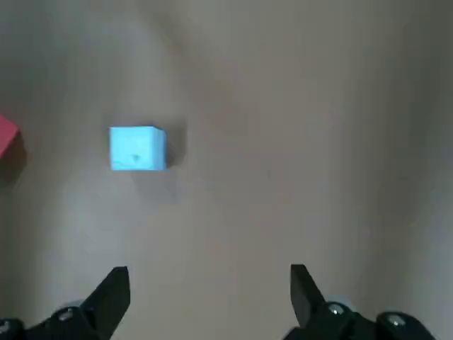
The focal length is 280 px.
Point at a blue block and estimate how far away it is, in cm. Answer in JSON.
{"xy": [137, 146], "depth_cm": 37.6}
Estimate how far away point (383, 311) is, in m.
0.416
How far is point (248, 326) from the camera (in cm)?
42.8
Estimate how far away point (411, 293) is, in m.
0.413
